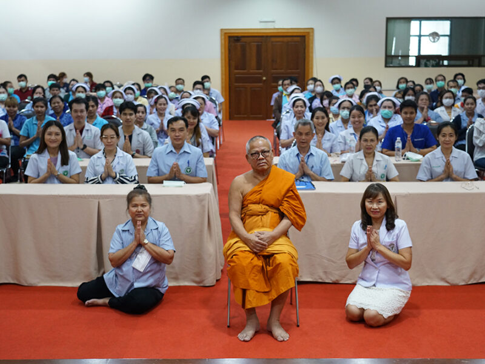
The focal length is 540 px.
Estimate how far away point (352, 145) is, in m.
5.953
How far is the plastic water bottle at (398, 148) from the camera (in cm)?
532.4
